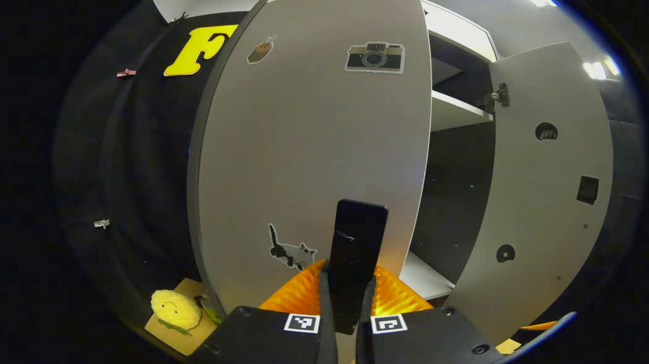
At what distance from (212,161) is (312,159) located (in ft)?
0.381

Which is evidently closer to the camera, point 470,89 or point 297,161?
point 297,161

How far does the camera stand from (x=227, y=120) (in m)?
0.184

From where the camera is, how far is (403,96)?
0.138 metres

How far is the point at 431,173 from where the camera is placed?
51.3 centimetres

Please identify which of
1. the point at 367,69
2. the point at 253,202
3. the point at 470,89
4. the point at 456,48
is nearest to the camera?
the point at 367,69

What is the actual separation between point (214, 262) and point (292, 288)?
0.509 feet

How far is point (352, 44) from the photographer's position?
0.480ft

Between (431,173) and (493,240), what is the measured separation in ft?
1.015

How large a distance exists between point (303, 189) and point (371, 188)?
54mm

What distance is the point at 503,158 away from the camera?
0.805 feet

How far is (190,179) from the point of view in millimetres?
197

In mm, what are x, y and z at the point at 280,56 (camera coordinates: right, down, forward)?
(-52, -151, 168)

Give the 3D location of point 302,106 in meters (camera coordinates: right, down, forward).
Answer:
(-0.020, -0.074, 0.161)

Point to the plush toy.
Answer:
[174, 308]

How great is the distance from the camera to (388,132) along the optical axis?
143mm

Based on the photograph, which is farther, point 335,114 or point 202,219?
point 202,219

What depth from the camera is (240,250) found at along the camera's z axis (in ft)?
0.608
